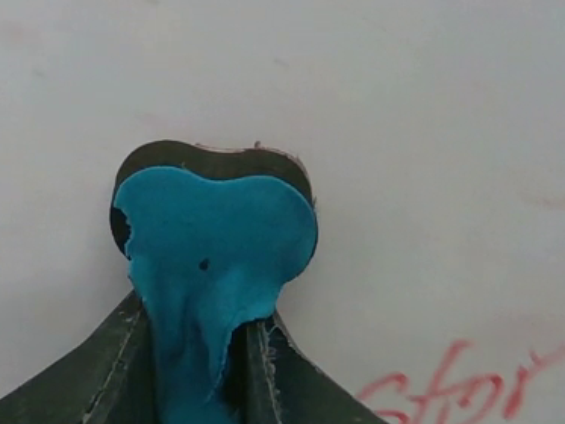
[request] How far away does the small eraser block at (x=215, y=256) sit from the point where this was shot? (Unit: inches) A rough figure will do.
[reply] 5 inches
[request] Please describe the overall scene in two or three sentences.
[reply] Dark gripper fingers at the bottom of the view meet around a blue and black object with a rounded, two-lobed end. Behind it is a pale, smooth surface bearing faint reddish smudges. Red handwriting is partly visible in the lower right.
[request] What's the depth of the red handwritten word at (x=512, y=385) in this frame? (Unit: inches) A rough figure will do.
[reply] 7 inches
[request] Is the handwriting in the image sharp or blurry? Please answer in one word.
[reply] Blurry
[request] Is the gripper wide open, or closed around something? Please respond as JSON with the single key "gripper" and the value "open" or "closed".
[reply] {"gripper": "closed"}
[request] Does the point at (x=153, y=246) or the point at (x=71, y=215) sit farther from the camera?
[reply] The point at (x=71, y=215)
